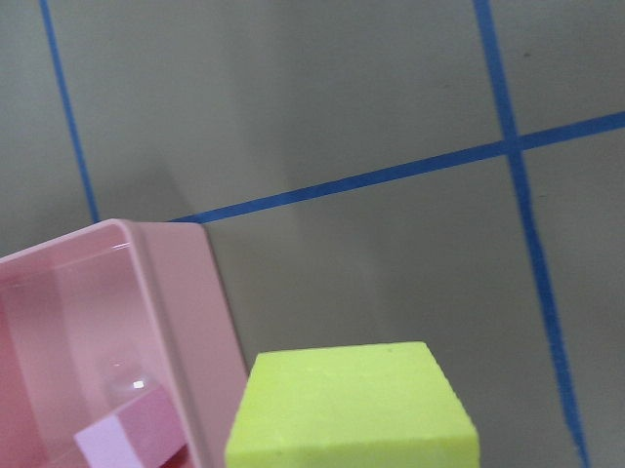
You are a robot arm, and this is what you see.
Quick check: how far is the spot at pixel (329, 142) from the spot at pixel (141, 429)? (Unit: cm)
29.1 cm

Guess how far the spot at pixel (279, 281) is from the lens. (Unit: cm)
39.9 cm

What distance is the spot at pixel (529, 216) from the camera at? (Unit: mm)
320 mm

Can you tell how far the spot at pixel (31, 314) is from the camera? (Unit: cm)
52.5 cm

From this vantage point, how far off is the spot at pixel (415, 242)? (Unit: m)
0.352 m

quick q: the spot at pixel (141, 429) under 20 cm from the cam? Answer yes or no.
no

